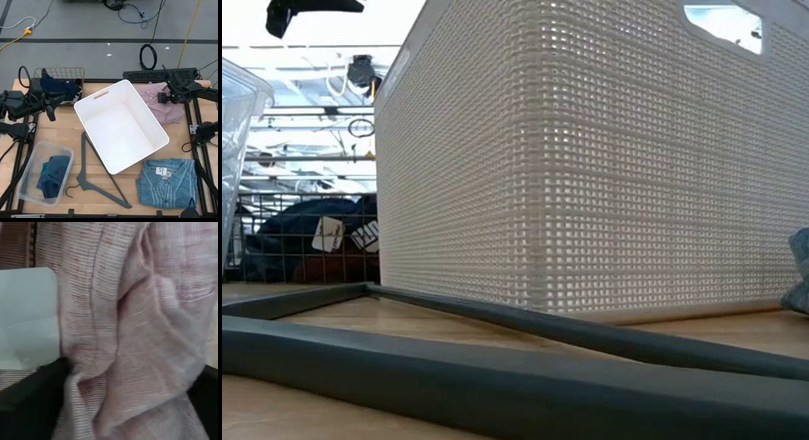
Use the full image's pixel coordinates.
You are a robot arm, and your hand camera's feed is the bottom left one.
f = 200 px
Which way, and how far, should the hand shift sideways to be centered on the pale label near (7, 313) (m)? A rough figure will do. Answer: Roughly 0.06 meters left.
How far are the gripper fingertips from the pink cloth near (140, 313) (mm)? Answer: The gap is 36 millimeters.
